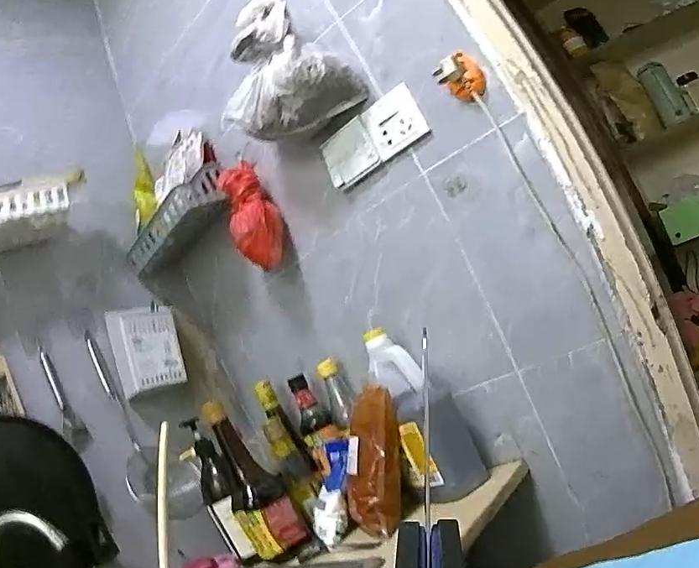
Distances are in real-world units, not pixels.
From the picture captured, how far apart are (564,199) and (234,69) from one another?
0.645 m

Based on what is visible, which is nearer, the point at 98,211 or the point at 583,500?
the point at 583,500

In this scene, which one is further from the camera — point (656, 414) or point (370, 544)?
point (370, 544)

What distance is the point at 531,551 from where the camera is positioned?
0.668m

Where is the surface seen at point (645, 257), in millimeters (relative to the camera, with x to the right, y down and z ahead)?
(371, -49, 581)

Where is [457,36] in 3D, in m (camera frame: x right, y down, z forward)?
(0.133, -0.348, 0.642)

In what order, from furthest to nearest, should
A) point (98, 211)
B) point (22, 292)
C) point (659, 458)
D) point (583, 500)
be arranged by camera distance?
point (98, 211) > point (22, 292) > point (583, 500) > point (659, 458)

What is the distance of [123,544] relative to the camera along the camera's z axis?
732 millimetres

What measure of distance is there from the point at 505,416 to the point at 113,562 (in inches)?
26.67

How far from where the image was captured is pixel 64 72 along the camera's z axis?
107.6 cm

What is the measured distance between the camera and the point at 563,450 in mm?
628

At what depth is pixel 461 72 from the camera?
2.038ft

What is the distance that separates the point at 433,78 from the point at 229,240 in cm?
49.2

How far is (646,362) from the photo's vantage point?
0.554 metres

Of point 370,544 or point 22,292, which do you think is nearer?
point 370,544

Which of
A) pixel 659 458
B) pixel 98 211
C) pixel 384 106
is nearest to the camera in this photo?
pixel 659 458

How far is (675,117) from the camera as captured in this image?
150.8cm

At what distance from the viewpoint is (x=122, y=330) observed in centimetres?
85.6

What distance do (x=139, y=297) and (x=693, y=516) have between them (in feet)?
3.236

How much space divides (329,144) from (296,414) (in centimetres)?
47.6

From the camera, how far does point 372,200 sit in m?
0.762

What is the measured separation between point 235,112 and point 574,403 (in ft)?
2.135

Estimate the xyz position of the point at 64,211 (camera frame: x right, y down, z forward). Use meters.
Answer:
(-0.516, -0.158, 0.832)
